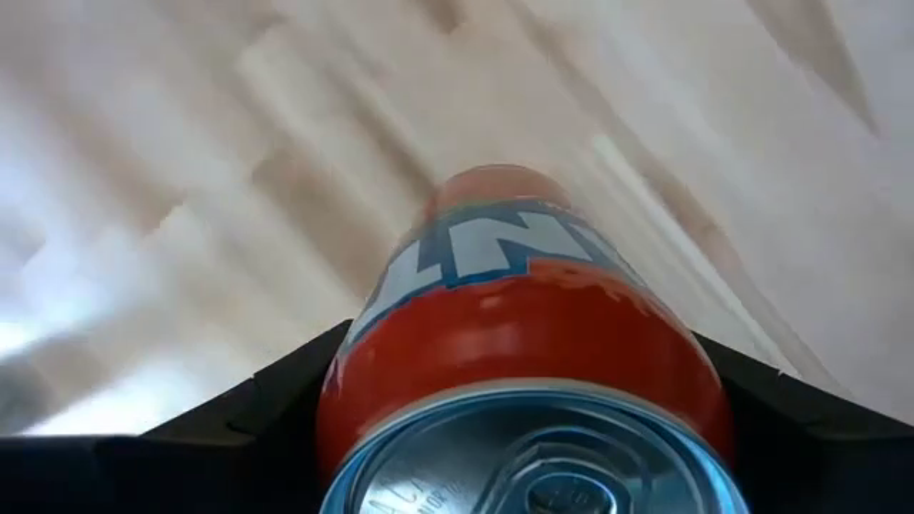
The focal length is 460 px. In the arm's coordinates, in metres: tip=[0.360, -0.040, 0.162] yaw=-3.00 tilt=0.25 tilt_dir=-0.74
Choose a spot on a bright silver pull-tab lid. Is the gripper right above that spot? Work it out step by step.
Bright silver pull-tab lid: at (511, 450)
Spot straight below the gripper: (502, 341)
Gap right in the image: about 0.005 m
Gap up in the image: about 0.002 m
Image right, in the arm's axes = (cos(yaw), sin(yaw)) = (cos(-3.00), sin(-3.00)) = (-0.990, -0.141)
Image up, in the arm's axes = (-sin(yaw), cos(yaw)) = (0.141, -0.990)
Move = gap right * image right + gap up * image up = 0.005 * (-0.990, -0.141) + 0.002 * (0.141, -0.990) = (-0.005, -0.003) m
Goal = tip + move = (0.360, -0.040) + (-0.005, -0.003) = (0.355, -0.043) m
Distance to move = sqrt((-0.005)^2 + (-0.003)^2) = 0.006 m
Lined up (within 0.02 m)? 0.006 < 0.02, so yes
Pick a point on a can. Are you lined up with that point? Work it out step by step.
Can: at (521, 394)
Spot straight below the gripper: (502, 341)
Gap right in the image: about 0.006 m
Gap up in the image: about 0.012 m, ignoring height (the point only appears below the landing spot because of the viewpoint)
Image right, in the arm's axes = (cos(yaw), sin(yaw)) = (cos(-3.00), sin(-3.00)) = (-0.990, -0.141)
Image up, in the arm's axes = (-sin(yaw), cos(yaw)) = (0.141, -0.990)
Move = gap right * image right + gap up * image up = 0.006 * (-0.990, -0.141) + 0.012 * (0.141, -0.990) = (-0.004, -0.013) m
Goal = tip + move = (0.360, -0.040) + (-0.004, -0.013) = (0.356, -0.053) m
Distance to move = sqrt((-0.004)^2 + (-0.013)^2) = 0.014 m
Lined up (within 0.02 m)? 0.014 < 0.02, so yes
